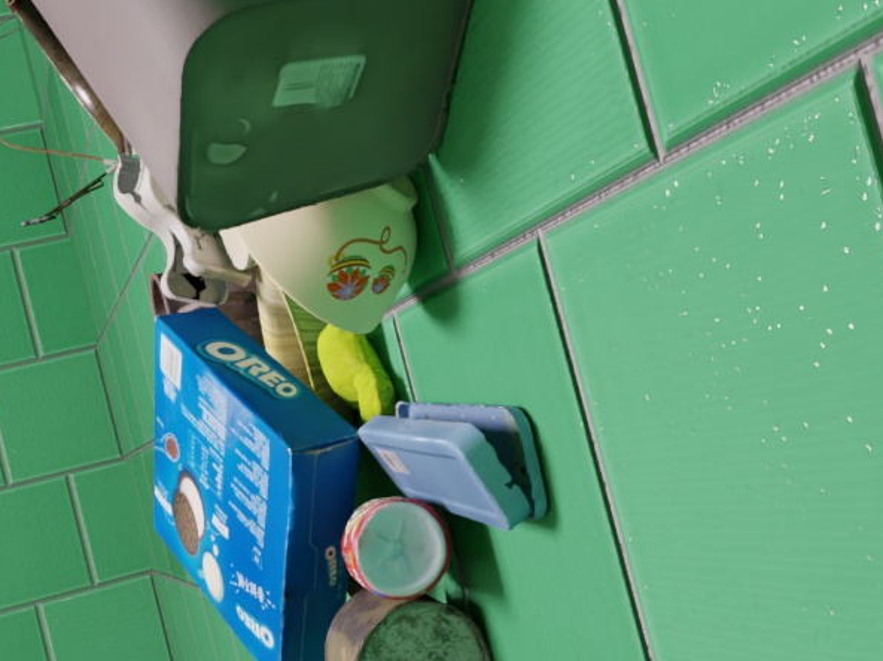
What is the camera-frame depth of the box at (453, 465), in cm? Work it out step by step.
Edges: (361, 442), (537, 449)
Actual size across the view ~ 10.3 cm
Size in pixels = sqrt((537 - 361)**2 + (449 - 442)**2) = 176 px
Focal length ~ 1370 px
Distance from the camera = focal length * actual size / size in pixels = 1370 * 10.3 / 176 = 80.2 cm
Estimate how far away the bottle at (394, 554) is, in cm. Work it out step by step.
Edges: (340, 547), (449, 547)
Actual size across the view ~ 6.9 cm
Size in pixels = 449 - 340 = 109 px
Distance from the camera = focal length * actual size / size in pixels = 1370 * 6.9 / 109 = 86.7 cm
